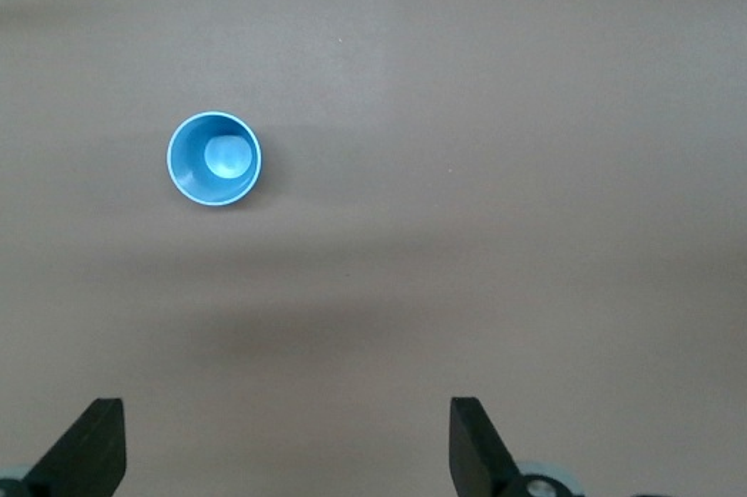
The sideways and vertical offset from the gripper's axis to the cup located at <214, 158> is 10 centimeters left and 7 centimeters up.
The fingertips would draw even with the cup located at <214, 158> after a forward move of 40 centimeters.
